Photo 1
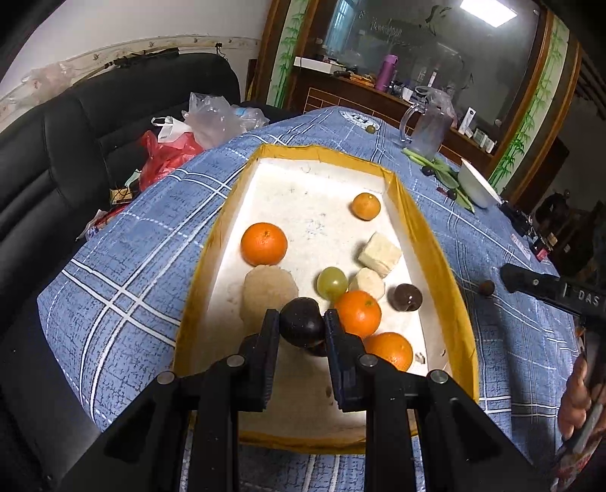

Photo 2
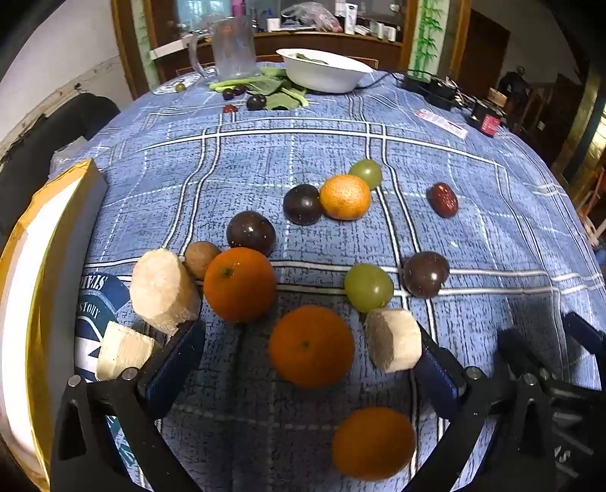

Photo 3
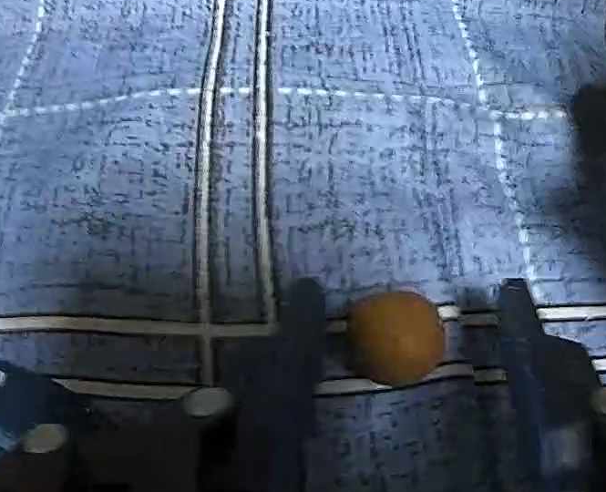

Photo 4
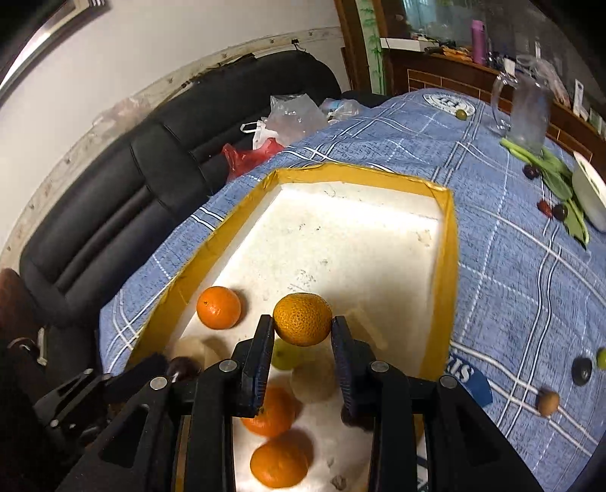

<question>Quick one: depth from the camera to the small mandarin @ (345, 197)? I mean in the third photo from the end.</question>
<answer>0.132 metres.</answer>
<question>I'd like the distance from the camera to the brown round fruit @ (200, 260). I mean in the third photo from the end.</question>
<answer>0.113 metres.</answer>
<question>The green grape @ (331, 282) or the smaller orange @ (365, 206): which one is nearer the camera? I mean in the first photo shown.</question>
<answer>The green grape.</answer>
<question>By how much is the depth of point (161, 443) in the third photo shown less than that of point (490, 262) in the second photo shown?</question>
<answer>0.054 metres.</answer>
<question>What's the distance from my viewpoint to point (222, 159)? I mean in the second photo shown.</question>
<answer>0.194 metres.</answer>
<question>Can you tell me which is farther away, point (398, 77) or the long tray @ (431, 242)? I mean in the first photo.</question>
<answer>Point (398, 77).</answer>
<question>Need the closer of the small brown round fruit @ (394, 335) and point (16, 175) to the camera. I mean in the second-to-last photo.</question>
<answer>The small brown round fruit @ (394, 335).</answer>
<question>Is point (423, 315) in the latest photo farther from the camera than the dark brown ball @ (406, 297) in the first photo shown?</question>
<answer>No.</answer>
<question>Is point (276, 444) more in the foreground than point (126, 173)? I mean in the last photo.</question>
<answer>Yes.</answer>
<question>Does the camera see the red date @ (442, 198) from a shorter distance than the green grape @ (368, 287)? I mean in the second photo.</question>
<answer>No.</answer>
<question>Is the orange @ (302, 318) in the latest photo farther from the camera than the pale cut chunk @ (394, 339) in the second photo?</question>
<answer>Yes.</answer>
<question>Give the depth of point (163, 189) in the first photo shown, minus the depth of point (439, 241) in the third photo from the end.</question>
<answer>0.064 metres.</answer>
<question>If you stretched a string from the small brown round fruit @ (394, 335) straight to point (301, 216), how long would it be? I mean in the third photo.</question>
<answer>0.045 metres.</answer>
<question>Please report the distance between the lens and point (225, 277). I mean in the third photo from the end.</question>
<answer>0.097 metres.</answer>
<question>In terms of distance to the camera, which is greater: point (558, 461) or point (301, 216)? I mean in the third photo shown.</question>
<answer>Point (301, 216).</answer>
